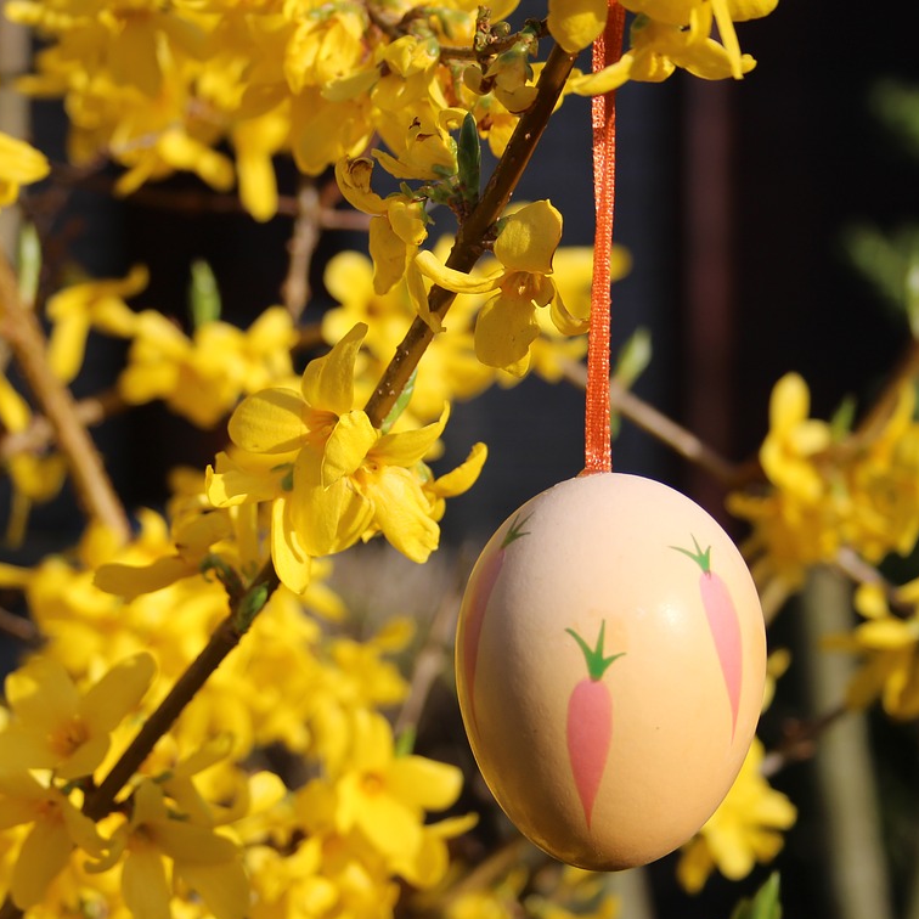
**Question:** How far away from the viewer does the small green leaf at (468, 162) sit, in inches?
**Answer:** 12.0 inches

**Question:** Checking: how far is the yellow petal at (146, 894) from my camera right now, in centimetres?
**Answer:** 34.6 centimetres

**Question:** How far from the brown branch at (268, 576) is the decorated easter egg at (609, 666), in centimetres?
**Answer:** 5.3 centimetres

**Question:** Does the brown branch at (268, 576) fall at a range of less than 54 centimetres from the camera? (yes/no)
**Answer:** yes

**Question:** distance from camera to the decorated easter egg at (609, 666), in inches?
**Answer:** 12.4 inches

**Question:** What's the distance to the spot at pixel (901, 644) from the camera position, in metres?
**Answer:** 0.492 metres

